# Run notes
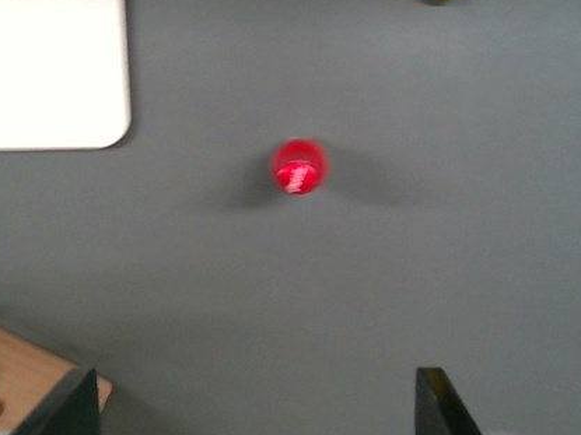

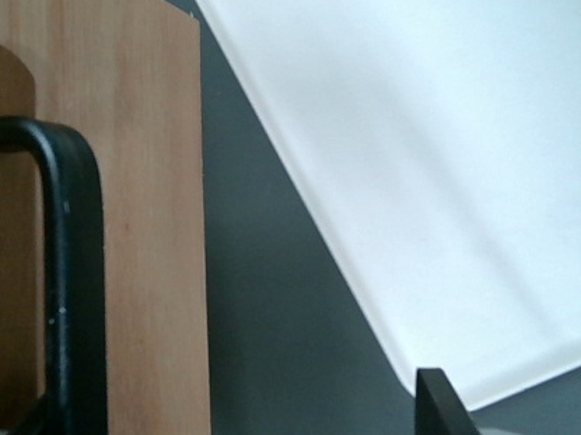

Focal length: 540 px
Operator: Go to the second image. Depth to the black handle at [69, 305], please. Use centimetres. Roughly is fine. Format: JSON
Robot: {"result_cm": 12}
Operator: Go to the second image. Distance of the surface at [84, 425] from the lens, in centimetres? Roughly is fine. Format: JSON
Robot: {"result_cm": 13}
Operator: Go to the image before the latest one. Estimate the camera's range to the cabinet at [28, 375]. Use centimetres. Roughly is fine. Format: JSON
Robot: {"result_cm": 61}
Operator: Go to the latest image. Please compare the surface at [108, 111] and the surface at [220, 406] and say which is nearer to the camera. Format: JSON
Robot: {"result": "surface at [108, 111]"}
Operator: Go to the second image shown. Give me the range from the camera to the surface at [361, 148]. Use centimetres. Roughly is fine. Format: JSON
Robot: {"result_cm": 37}
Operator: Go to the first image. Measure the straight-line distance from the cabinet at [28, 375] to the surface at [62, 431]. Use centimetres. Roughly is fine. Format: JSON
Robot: {"result_cm": 56}
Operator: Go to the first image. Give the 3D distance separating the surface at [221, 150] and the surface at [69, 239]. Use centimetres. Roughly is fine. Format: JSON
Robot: {"result_cm": 21}
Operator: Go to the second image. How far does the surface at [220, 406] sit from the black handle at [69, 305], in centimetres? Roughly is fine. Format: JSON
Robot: {"result_cm": 32}
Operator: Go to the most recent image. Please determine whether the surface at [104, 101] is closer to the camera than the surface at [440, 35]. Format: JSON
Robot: {"result": true}
